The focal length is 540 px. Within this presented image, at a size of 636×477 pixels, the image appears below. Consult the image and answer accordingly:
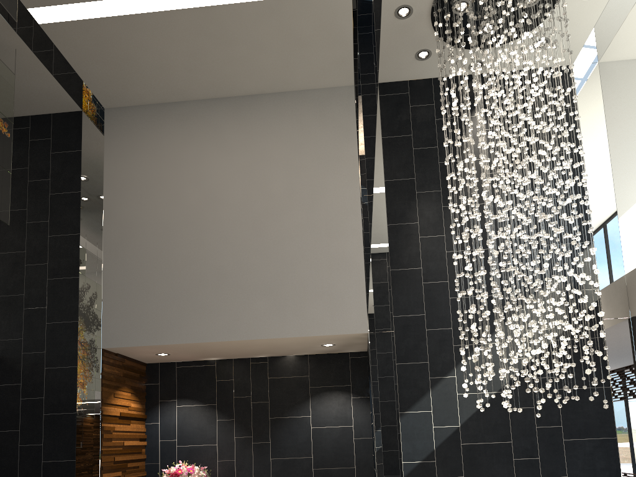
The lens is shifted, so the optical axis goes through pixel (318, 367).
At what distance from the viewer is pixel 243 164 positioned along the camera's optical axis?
6632 millimetres

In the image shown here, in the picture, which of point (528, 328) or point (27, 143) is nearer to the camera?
point (528, 328)

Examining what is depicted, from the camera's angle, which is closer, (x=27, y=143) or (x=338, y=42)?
(x=338, y=42)

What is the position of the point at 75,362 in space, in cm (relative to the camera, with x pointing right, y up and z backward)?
(-293, 6, -647)

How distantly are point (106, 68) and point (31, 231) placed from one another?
7.11 ft

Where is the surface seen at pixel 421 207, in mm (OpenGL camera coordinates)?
(1230, 1904, -6371)

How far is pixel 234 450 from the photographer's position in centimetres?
746

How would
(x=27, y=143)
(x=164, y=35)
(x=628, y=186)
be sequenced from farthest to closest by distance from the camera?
(x=27, y=143) → (x=628, y=186) → (x=164, y=35)

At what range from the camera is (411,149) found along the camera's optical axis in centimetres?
648

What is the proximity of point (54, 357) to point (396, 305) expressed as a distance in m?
4.16

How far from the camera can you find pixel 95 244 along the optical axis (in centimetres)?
665

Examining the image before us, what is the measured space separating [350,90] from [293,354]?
3.47 meters

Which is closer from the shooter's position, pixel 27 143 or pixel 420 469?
pixel 420 469

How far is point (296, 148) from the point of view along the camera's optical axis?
6.60m

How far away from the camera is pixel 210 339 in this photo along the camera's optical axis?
20.9ft

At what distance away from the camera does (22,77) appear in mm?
6269

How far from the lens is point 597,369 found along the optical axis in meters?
5.95

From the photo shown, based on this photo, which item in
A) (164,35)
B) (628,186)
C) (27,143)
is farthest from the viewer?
(27,143)

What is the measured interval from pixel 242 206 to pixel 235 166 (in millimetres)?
539

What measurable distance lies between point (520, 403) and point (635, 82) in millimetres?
4089

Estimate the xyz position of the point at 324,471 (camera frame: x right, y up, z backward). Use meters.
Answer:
(0.09, -1.42, -7.32)

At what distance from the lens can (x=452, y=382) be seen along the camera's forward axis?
606 centimetres

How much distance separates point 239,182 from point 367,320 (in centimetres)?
235
